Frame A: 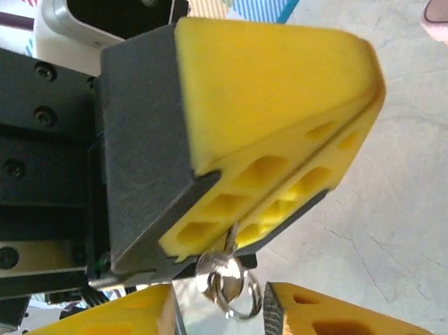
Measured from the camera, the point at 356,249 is 0.297 metres away.
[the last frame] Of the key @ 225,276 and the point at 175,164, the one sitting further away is the key @ 225,276.
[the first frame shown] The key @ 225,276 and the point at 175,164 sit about 0.038 metres from each other.
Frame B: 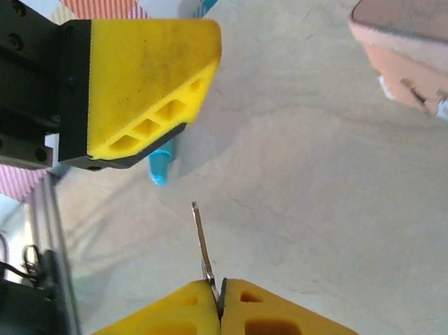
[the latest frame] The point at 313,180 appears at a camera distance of 0.304 metres.
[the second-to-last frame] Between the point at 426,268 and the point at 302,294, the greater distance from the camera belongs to the point at 426,268.
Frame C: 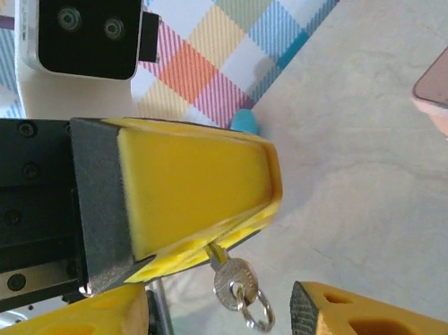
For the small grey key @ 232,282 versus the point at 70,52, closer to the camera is the small grey key @ 232,282.
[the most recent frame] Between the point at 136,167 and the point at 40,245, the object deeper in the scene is the point at 40,245.
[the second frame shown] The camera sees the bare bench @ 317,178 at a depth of 0.303 metres.
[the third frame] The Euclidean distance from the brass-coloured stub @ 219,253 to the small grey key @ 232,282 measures 0.009 metres.
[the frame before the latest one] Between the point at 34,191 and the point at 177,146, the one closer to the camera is the point at 177,146.
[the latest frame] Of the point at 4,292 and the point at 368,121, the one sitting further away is the point at 368,121.
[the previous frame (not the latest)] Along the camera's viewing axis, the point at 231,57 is 0.479 metres out.
